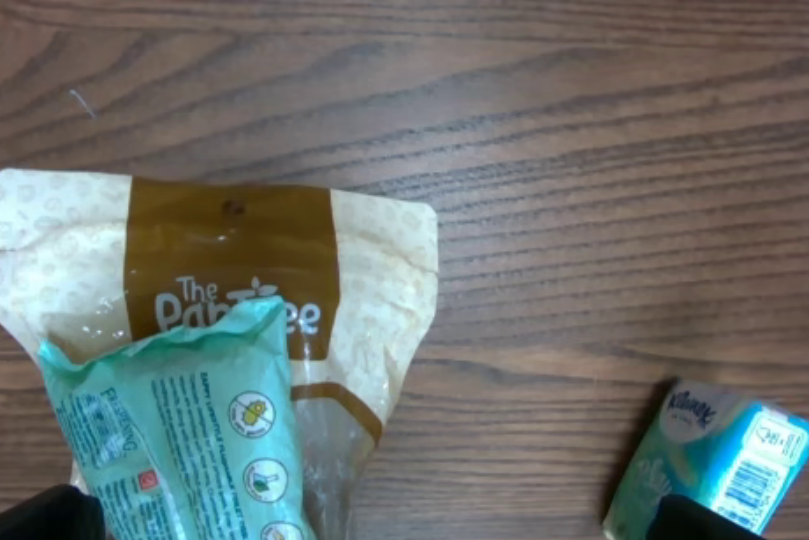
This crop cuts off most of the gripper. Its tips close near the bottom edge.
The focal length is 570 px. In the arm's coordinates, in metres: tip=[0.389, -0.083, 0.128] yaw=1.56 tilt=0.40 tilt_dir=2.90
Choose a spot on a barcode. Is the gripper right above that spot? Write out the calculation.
Barcode: pixel (744, 503)
Spot straight below the gripper: (338, 396)
Gap right in the picture ≈ 0.136 m
Gap up in the picture ≈ -0.035 m
Picture right, in the arm's axes = (cos(yaw), sin(yaw)) = (cos(1.56), sin(1.56)) = (0.011, 1.000)
Picture up, in the arm's axes = (-sin(yaw), cos(yaw)) = (-1.000, 0.011)
Move = gap right × picture right + gap up × picture up = 0.136 × (0.011, 1.000) + (-0.035) × (-1.000, 0.011) = (0.036, 0.136) m
Target = tip + move = (0.389, -0.083) + (0.036, 0.136) = (0.425, 0.053) m
Length of the move = √(0.036² + 0.136²) = 0.141 m
Lined up (within 0.02 m)? 0.141 ≥ 0.02, so no
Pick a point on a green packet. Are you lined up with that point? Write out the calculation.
Green packet: pixel (174, 412)
Spot straight below the gripper: (338, 396)
Gap right in the picture ≈ -0.047 m
Gap up in the picture ≈ 0.002 m
Picture right, in the arm's axes = (cos(yaw), sin(yaw)) = (cos(1.56), sin(1.56)) = (0.011, 1.000)
Picture up, in the arm's axes = (-sin(yaw), cos(yaw)) = (-1.000, 0.011)
Move = gap right × picture right + gap up × picture up = -0.047 × (0.011, 1.000) + 0.002 × (-1.000, 0.011) = (-0.003, -0.047) m
Target = tip + move = (0.389, -0.083) + (-0.003, -0.047) = (0.386, -0.130) m
Length of the move = √((-0.003)² + (-0.047)²) = 0.047 m
Lined up (within 0.02 m)? 0.047 ≥ 0.02, so no
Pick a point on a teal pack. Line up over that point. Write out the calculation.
Teal pack: pixel (725, 447)
Spot straight below the gripper: (338, 396)
Gap right in the picture ≈ 0.131 m
Gap up in the picture ≈ -0.017 m
Picture right, in the arm's axes = (cos(yaw), sin(yaw)) = (cos(1.56), sin(1.56)) = (0.011, 1.000)
Picture up, in the arm's axes = (-sin(yaw), cos(yaw)) = (-1.000, 0.011)
Move = gap right × picture right + gap up × picture up = 0.131 × (0.011, 1.000) + (-0.017) × (-1.000, 0.011) = (0.018, 0.131) m
Target = tip + move = (0.389, -0.083) + (0.018, 0.131) = (0.407, 0.048) m
Length of the move = √(0.018² + 0.131²) = 0.132 m
Lined up before moving (within 0.02 m)? 0.132 ≥ 0.02, so no
